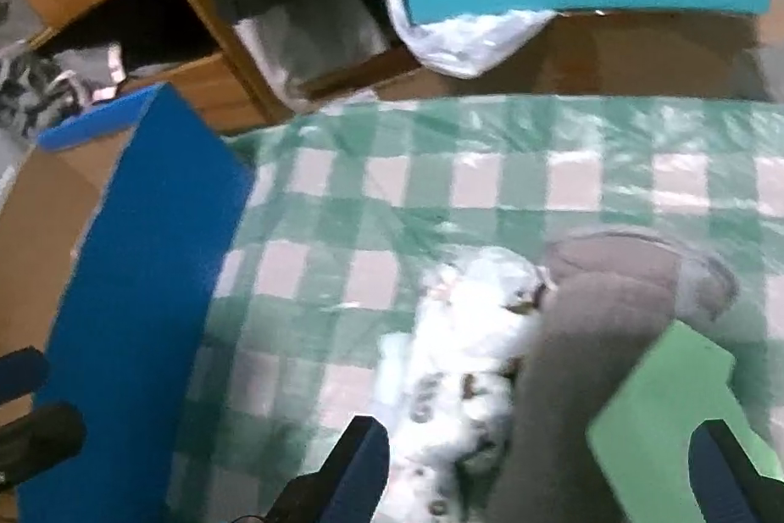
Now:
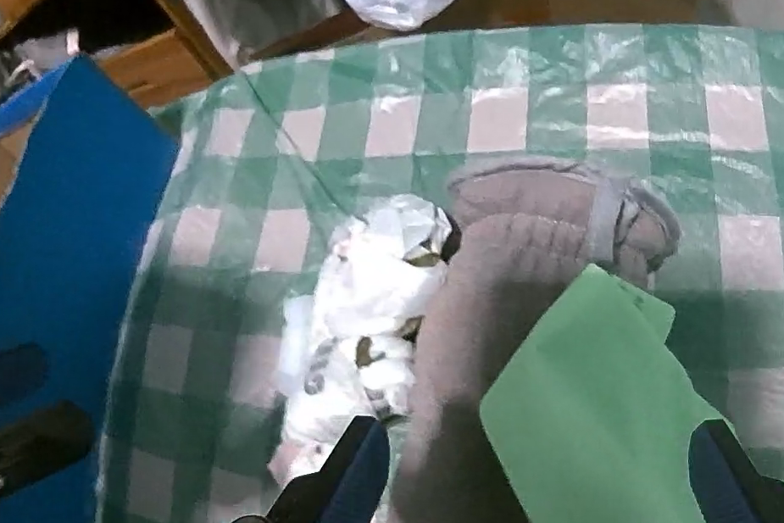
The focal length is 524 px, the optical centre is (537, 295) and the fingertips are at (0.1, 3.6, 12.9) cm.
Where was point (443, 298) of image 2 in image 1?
[544, 344]
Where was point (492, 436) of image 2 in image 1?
[603, 460]
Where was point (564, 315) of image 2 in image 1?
[656, 361]
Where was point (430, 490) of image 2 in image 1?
[528, 504]
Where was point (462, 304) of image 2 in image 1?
[563, 349]
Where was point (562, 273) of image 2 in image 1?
[649, 326]
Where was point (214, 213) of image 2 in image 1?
[301, 248]
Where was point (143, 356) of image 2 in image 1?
[226, 380]
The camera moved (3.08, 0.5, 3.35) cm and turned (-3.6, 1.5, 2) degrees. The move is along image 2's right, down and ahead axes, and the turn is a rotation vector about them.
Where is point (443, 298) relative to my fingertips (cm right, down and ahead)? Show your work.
Match in image 1: (544, 344)
Lens distortion: small
Corrected for the turn = (544, 344) rotated by (3.6, -1.5, -2) degrees = (531, 311)
Shift in x = 531 - 443 = 88 px
Pixels from centre = 531 - 537 = -6 px
Depth = (focal length * move right - pixels from centre * move ahead) / shift = (524 * 3.08 - (-6) * 3.35) / 88 = (1613.92 - (-20.1)) / 88 = 1634.02 / 88 = 18.6 cm
Right of the camera = (x - centre x) * depth / focal length = (443 - 537) * 18.6 / 524 = -3.3 cm
Down from the camera = (y - centre y) * depth / focal length = (298 - 295) * 18.6 / 524 = 0.1 cm
Offset = (right, down, depth) - fingertips = (-3.3, 0.1, 18.6) - (0.1, 3.6, 12.9) = (-3.4, -3.5, 5.7) cm
Between the fingers? no
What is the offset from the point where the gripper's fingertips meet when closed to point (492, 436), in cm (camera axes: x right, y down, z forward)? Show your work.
Match in image 1: (603, 460)
Lens distortion: small
Corrected for the turn = (603, 460) rotated by (3.6, -1.5, -2) degrees = (593, 422)
Shift in x = 593 - 492 = 101 px
Pixels from centre = 593 - 537 = 56 px
Depth = (focal length * move right - pixels from centre * move ahead) / shift = (524 * 3.08 - 56 * 3.35) / 101 = (1613.92 - 187.6) / 101 = 1426.32 / 101 = 14.1 cm
Right of the camera = (x - centre x) * depth / focal length = (492 - 537) * 14.1 / 524 = -1.2 cm
Down from the camera = (y - centre y) * depth / focal length = (436 - 295) * 14.1 / 524 = 3.8 cm
Offset = (right, down, depth) - fingertips = (-1.2, 3.8, 14.1) - (0.1, 3.6, 12.9) = (-1.3, 0.2, 1.2) cm
Between the fingers? maybe
